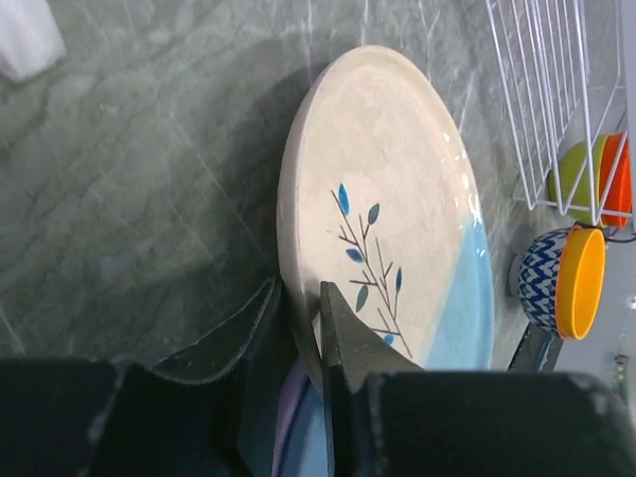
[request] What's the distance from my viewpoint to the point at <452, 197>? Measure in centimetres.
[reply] 30.9 cm
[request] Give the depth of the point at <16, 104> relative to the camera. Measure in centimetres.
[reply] 13.1 cm
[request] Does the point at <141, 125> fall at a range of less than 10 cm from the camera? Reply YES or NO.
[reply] NO
